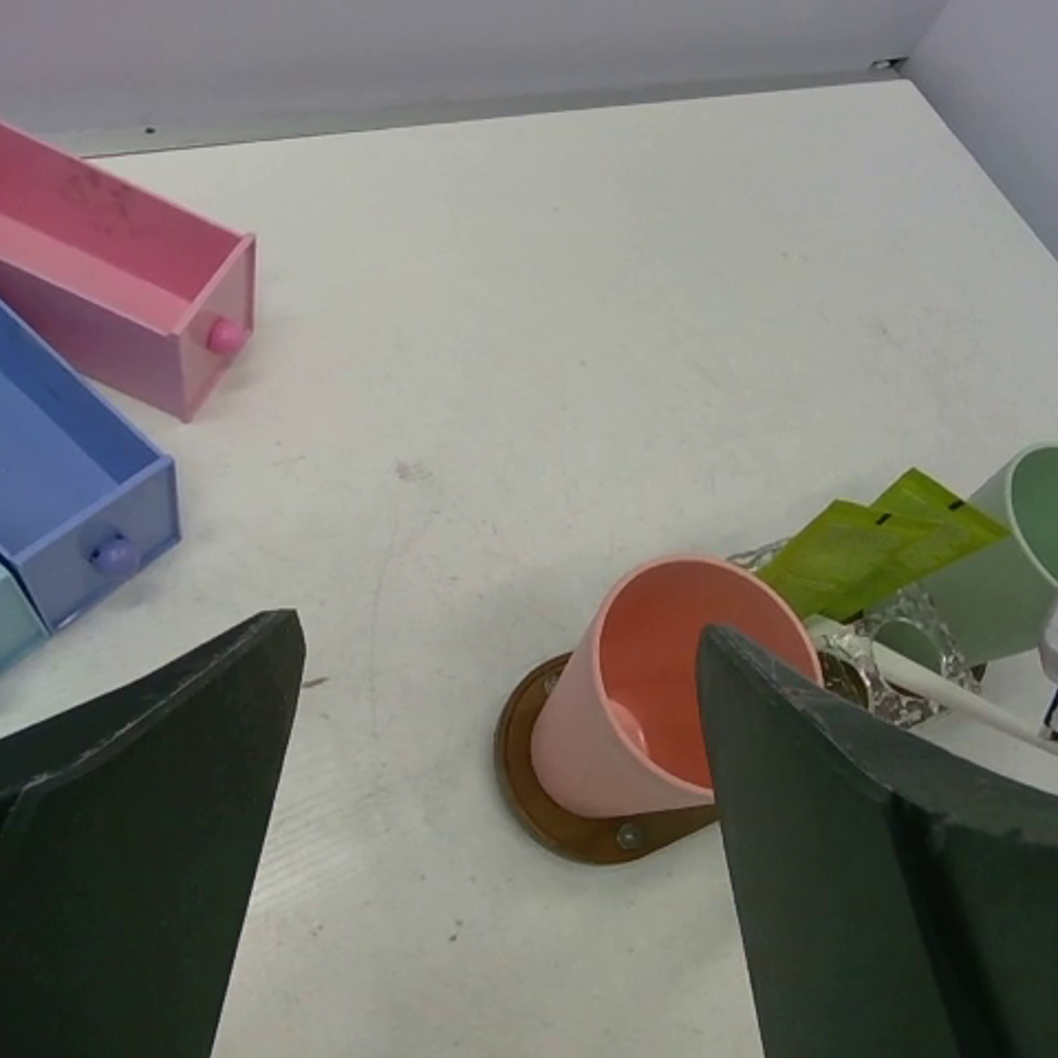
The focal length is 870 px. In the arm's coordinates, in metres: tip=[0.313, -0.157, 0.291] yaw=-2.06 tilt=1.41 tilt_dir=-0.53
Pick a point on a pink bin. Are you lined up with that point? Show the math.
Pink bin: at (139, 287)
Going straight down, the gripper lands at: (349, 871)
Offset right in the picture ≈ -0.149 m
Offset up in the picture ≈ 0.291 m
Picture right, in the arm's axes = (cos(yaw), sin(yaw)) = (cos(-2.06), sin(-2.06)) = (-0.470, -0.883)
Picture up, in the arm's axes = (-sin(yaw), cos(yaw)) = (0.883, -0.470)
Move = offset right * picture right + offset up * picture up = -0.149 * (-0.470, -0.883) + 0.291 * (0.883, -0.470) = (0.327, -0.005) m
Goal = tip + move = (0.313, -0.157) + (0.327, -0.005) = (0.640, -0.162) m
Distance to move = sqrt(0.327^2 + (-0.005)^2) = 0.327 m
Lined up (within 0.02 m)? 0.327 >= 0.02, so no
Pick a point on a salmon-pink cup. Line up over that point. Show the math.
Salmon-pink cup: at (620, 743)
Going straight down, the gripper lands at: (349, 871)
Offset right in the picture ≈ 0.070 m
Offset up in the picture ≈ 0.021 m
Picture right, in the arm's axes = (cos(yaw), sin(yaw)) = (cos(-2.06), sin(-2.06)) = (-0.470, -0.883)
Picture up, in the arm's axes = (-sin(yaw), cos(yaw)) = (0.883, -0.470)
Move = offset right * picture right + offset up * picture up = 0.070 * (-0.470, -0.883) + 0.021 * (0.883, -0.470) = (-0.014, -0.072) m
Goal = tip + move = (0.313, -0.157) + (-0.014, -0.072) = (0.299, -0.229) m
Distance to move = sqrt((-0.014)^2 + (-0.072)^2) = 0.073 m
Lined up before moving (within 0.02 m)? 0.073 >= 0.02, so no
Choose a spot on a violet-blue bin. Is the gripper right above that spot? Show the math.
Violet-blue bin: at (27, 452)
Going straight down, the gripper lands at: (349, 871)
Offset right in the picture ≈ -0.179 m
Offset up in the picture ≈ 0.182 m
Picture right, in the arm's axes = (cos(yaw), sin(yaw)) = (cos(-2.06), sin(-2.06)) = (-0.470, -0.883)
Picture up, in the arm's axes = (-sin(yaw), cos(yaw)) = (0.883, -0.470)
Move = offset right * picture right + offset up * picture up = -0.179 * (-0.470, -0.883) + 0.182 * (0.883, -0.470) = (0.245, 0.073) m
Goal = tip + move = (0.313, -0.157) + (0.245, 0.073) = (0.558, -0.084) m
Distance to move = sqrt(0.245^2 + 0.073^2) = 0.256 m
Lined up (within 0.02 m)? 0.256 >= 0.02, so no
